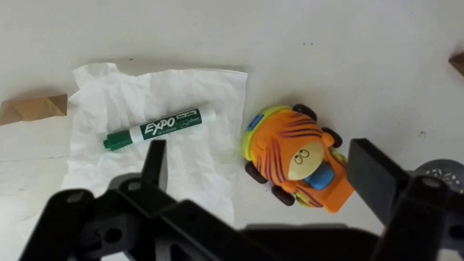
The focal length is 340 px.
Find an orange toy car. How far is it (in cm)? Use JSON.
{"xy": [286, 146], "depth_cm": 33.1}
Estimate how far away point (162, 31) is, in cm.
35.5
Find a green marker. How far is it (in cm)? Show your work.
Position in the image: (160, 129)
Edges: (104, 144), (214, 111)
Apparent size = sqrt((214 - 104)**2 + (144 - 111)**2) = 115 px
Actual size ~ 11.8 cm
Depth = focal length * actual size / apparent size = 340 * 11.8 / 115 = 34.9 cm
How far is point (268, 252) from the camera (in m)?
0.078
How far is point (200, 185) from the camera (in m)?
0.376
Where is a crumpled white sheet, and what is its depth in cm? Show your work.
Position in the image: (217, 90)
Edges: (71, 133), (239, 148)
Apparent size = sqrt((239 - 71)**2 + (148 - 133)**2) = 169 px
Actual size ~ 18.1 cm
Depth = focal length * actual size / apparent size = 340 * 18.1 / 169 = 36.4 cm
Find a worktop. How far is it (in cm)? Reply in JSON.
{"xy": [176, 21], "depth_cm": 35.7}
